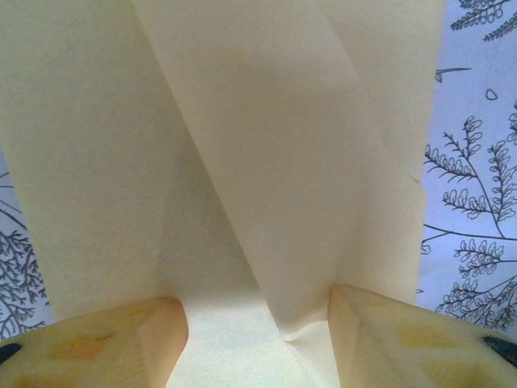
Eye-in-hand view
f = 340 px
Next target the paper near column 259, row 340: what gripper-frame move gets the fingertips there? Reply in plain English.

0.3cm to the right, 1.3cm down and 0.1cm back, relative to the hand.

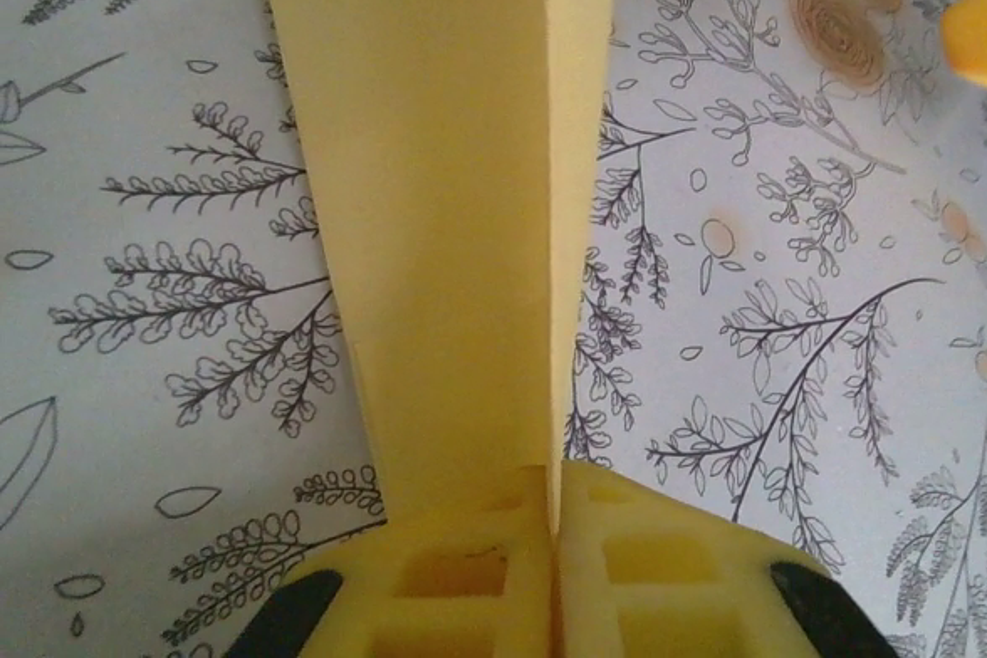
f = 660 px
Next target the plane near column 445, row 155: what gripper-frame move gets the fingertips there? Reply in plain English.

1.7cm to the left, 4.2cm up and 2.7cm forward, relative to the hand.

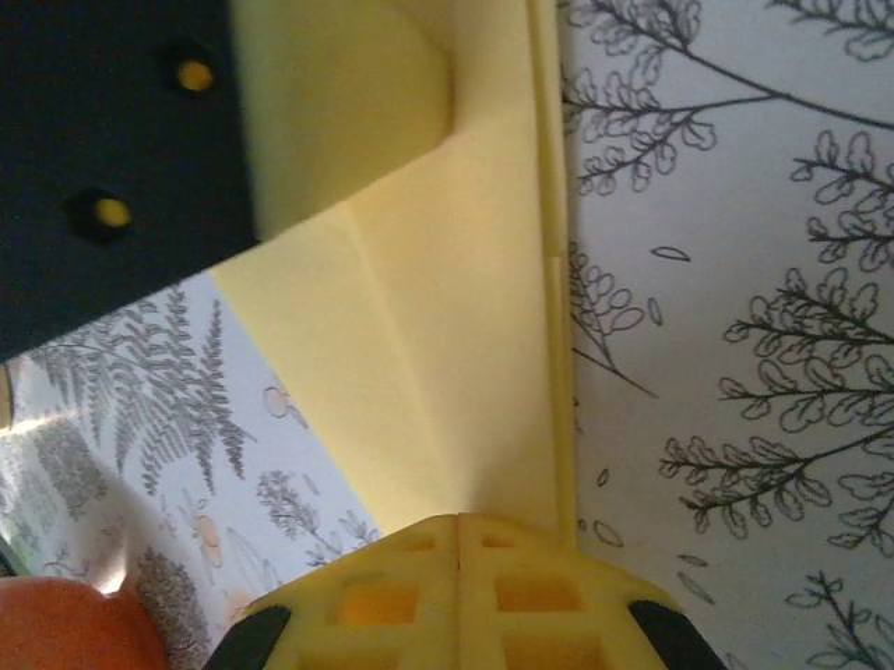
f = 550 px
Next target the folded paper near column 435, row 351: what gripper-frame move gets the fingertips there? Reply in plain English.

0.4cm to the left, 2.8cm up and 1.7cm forward, relative to the hand.

